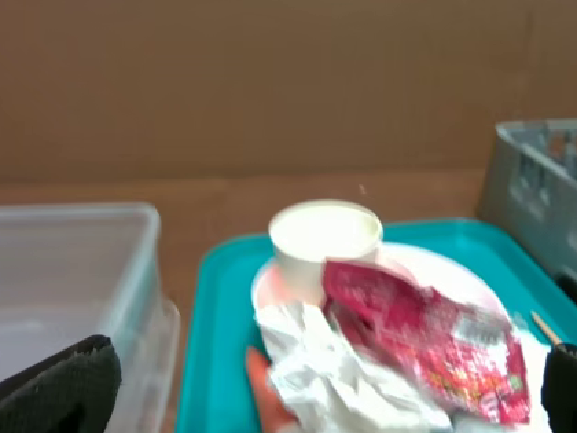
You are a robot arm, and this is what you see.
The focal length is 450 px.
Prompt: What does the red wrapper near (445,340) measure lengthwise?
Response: ~12.3 cm

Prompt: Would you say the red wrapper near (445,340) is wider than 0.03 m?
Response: yes

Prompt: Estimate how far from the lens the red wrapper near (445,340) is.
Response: ~26.4 cm

